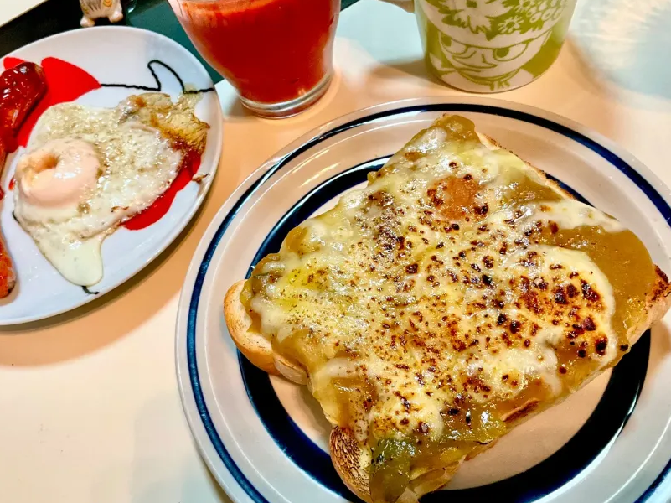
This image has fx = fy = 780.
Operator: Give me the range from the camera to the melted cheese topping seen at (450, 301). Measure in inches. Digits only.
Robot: 10.8
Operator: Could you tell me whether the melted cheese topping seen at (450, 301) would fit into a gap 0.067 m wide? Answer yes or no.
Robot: no
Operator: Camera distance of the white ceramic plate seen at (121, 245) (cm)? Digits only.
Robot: 35.0
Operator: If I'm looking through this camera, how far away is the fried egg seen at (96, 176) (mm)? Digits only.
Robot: 378
